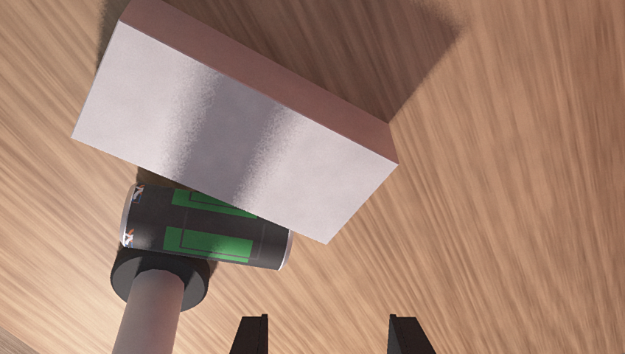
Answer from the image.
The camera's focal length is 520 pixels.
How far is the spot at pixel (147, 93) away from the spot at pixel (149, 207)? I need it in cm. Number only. 11
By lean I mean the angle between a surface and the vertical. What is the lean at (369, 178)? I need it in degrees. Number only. 90
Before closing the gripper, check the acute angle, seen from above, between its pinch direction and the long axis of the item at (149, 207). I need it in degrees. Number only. 14
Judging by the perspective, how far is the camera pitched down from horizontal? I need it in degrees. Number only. 51
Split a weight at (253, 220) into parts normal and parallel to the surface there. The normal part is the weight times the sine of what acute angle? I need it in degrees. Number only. 22
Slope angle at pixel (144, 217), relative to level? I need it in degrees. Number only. 42
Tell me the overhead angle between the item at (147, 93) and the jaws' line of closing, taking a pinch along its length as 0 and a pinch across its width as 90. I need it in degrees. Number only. 31
